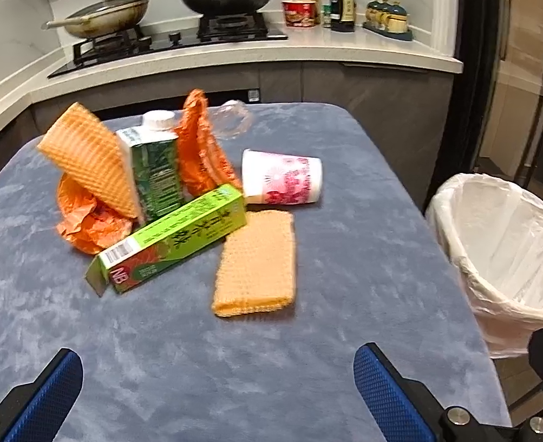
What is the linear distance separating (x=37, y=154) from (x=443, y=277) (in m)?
0.70

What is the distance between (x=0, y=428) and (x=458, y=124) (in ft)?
4.01

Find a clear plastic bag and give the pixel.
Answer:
[233, 116]

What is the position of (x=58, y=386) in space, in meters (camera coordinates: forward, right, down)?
(0.077, -0.063, 0.050)

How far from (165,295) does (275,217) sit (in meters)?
0.14

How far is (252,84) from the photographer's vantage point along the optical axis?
87.2 cm

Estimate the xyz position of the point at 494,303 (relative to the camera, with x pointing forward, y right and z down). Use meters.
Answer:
(0.308, 0.256, 0.084)

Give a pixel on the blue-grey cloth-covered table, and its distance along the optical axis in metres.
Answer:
(192, 385), 0.224 metres

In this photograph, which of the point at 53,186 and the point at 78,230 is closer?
the point at 78,230

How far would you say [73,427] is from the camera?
0.18 meters

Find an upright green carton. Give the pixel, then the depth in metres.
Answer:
(154,168), 0.279 metres

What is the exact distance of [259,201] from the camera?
0.36 m

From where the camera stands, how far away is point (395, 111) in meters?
0.96

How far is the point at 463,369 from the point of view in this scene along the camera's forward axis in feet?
0.78

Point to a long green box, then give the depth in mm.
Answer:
(169, 240), 292 mm

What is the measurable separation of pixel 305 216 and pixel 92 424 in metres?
0.30

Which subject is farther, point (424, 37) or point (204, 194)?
point (424, 37)

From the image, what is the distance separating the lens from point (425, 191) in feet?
3.91

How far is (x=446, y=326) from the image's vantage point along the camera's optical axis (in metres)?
0.27

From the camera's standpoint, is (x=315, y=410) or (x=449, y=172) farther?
(x=449, y=172)

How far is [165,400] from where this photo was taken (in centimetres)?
21.3
